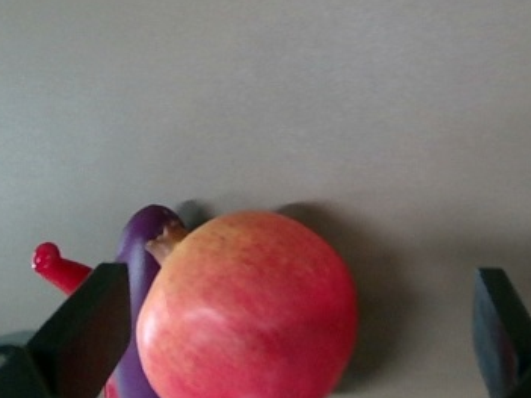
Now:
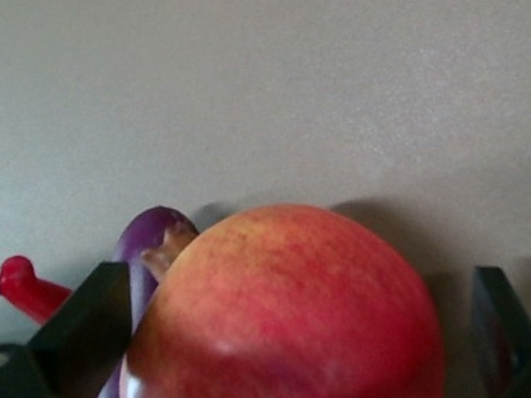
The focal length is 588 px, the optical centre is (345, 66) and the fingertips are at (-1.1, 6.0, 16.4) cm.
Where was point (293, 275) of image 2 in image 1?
[256, 265]
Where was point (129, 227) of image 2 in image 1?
[130, 222]
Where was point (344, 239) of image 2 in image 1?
[291, 239]
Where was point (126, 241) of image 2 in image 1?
[128, 232]
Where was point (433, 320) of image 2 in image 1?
[349, 290]
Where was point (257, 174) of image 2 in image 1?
[229, 177]
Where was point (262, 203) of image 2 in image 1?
[235, 206]
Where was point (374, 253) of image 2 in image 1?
[311, 248]
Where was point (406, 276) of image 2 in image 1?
[332, 263]
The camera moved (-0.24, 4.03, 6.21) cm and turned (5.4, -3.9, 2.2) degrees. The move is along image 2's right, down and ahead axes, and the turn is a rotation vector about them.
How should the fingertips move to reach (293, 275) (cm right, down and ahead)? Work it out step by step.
Same point in image 1: (256, 265)
Lens distortion: small
Corrected for the turn = (256, 265) rotated by (-5.4, 3.9, -2.2) degrees = (303, 330)
Disparity in y = 330 − 275 = 55 px
Pixels from centre = 330 − 66 = 264 px
Depth = (focal length × move down − pixels from centre × move ahead) / disparity = (588 × 4.03 − 264 × 6.21) / 55 = (2369.64 − 1639.44) / 55 = 730.2 / 55 = 13.3 cm
Right of the camera = (x − centre x) × depth / focal length = (293 − 345) × 13.3 / 588 = -1.2 cm
Down from the camera = (y − centre y) × depth / focal length = (275 − 66) × 13.3 / 588 = 4.7 cm
From the fingertips = (right, down, depth) − fingertips = (-1.2, 4.7, 13.3) − (-1.1, 6.0, 16.4) = (-0.1, -1.3, -3.1) cm
Between the fingers? maybe
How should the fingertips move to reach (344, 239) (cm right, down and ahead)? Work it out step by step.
Same point in image 1: (291, 239)
Lens distortion: small
Corrected for the turn = (291, 239) rotated by (-5.4, 3.9, -2.2) degrees = (338, 302)
Disparity in y = 302 − 239 = 63 px
Pixels from centre = 302 − 66 = 236 px
Depth = (focal length × move down − pixels from centre × move ahead) / disparity = (588 × 4.03 − 236 × 6.21) / 63 = (2369.64 − 1465.56) / 63 = 904.08 / 63 = 14.4 cm
Right of the camera = (x − centre x) × depth / focal length = (344 − 345) × 14.4 / 588 = 0.0 cm
Down from the camera = (y − centre y) × depth / focal length = (239 − 66) × 14.4 / 588 = 4.2 cm
From the fingertips = (right, down, depth) − fingertips = (0.0, 4.2, 14.4) − (-1.1, 6.0, 16.4) = (1.1, -1.8, -2.0) cm
Between the fingers? no
